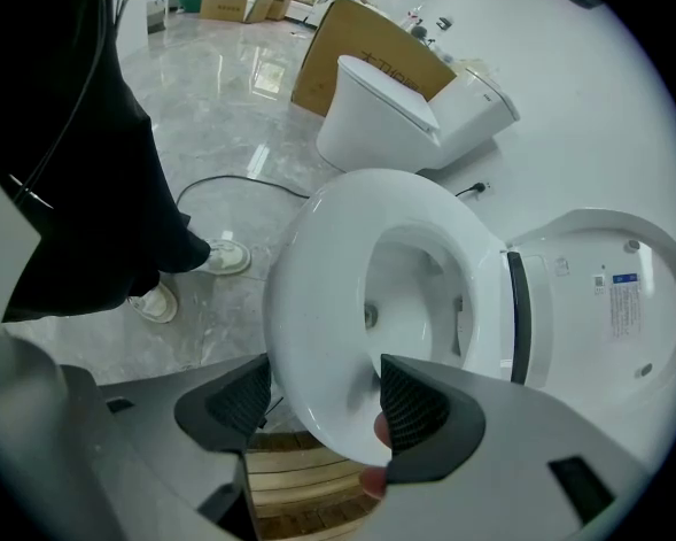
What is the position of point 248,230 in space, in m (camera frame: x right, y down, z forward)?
(-0.272, -0.124, 0.484)

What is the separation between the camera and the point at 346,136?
55.2 centimetres

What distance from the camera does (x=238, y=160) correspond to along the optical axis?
0.502 m

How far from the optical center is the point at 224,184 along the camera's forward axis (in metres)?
0.469

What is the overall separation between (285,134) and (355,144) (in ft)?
0.976

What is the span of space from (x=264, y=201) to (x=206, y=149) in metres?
0.322

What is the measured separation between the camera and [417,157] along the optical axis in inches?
23.41

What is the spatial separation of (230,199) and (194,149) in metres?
0.275

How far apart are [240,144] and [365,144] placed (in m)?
0.475

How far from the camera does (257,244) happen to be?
19.18 inches

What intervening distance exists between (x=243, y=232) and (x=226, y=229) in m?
0.054

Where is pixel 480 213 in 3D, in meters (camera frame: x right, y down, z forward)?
(0.539, -0.216, 0.543)

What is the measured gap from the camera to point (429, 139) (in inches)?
19.84

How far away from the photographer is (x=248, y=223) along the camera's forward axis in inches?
19.17

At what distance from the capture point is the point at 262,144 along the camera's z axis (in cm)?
55.1

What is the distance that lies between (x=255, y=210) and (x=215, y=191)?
15.3cm

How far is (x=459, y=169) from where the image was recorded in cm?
63.3

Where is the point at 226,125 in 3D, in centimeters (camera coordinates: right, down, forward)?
(-43.7, -58.9, 49.7)
